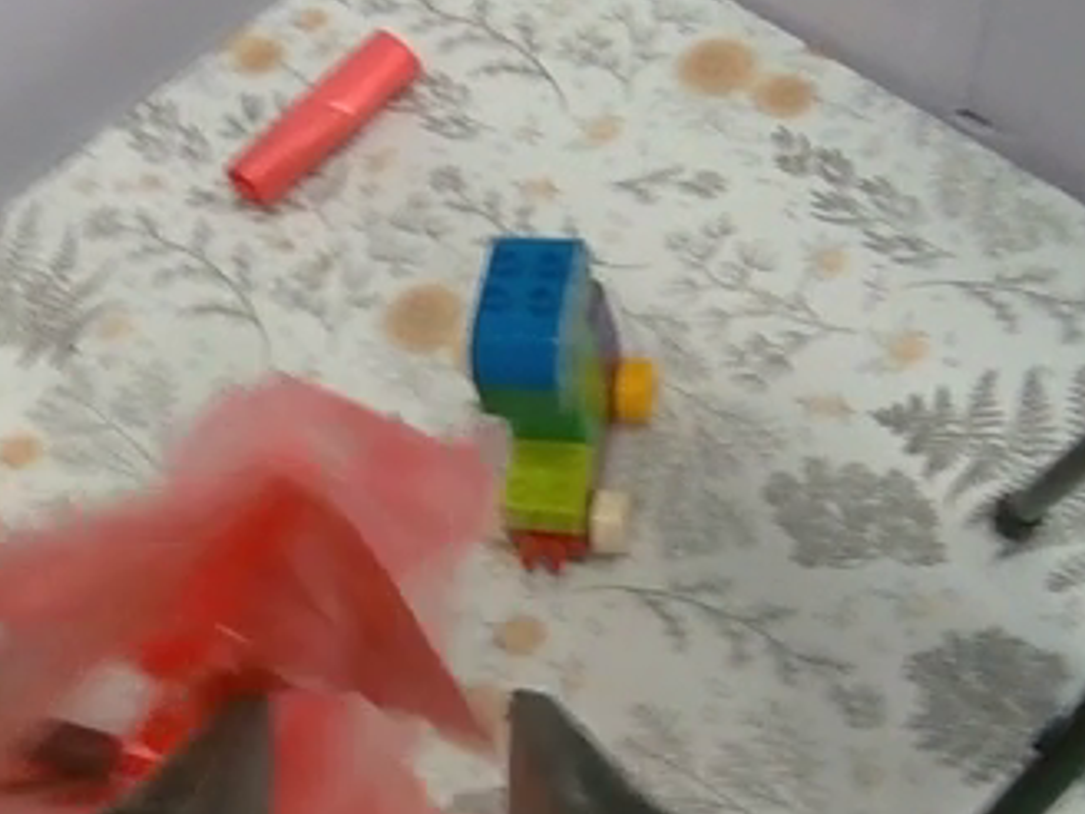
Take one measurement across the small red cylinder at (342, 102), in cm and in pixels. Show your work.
Physical size: about 11.7 cm
Opposite edges: (243, 190), (404, 47)
Size in pixels = sqrt((404 - 243)^2 + (190 - 47)^2) = 215 px
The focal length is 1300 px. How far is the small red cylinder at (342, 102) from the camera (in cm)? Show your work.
Depth = focal length * physical size / size in pixels = 1300 * 11.7 / 215 = 70.7 cm
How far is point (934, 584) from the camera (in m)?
0.509
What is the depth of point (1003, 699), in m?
0.483
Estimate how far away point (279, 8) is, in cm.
75.3
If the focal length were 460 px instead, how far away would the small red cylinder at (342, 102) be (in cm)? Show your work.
Depth = focal length * physical size / size in pixels = 460 * 11.7 / 215 = 25.0 cm
